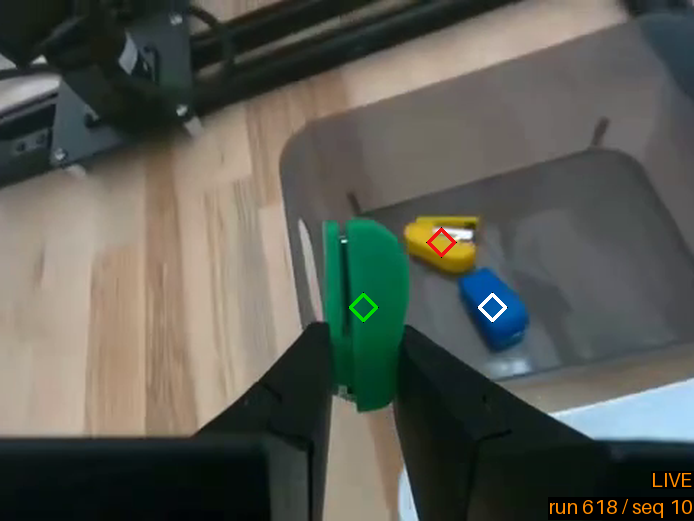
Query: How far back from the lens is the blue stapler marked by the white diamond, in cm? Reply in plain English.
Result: Depth: 22.4 cm.
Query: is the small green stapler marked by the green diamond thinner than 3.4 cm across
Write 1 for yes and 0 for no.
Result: 1
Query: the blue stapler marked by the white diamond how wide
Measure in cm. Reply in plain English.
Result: Best guess: 2.6 cm.
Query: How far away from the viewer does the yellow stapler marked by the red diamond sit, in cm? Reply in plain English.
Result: Maybe 25.0 cm.
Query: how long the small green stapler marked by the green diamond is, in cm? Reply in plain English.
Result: It's about 3.8 cm long.
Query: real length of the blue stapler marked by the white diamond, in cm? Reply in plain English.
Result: I'd say 4.1 cm.
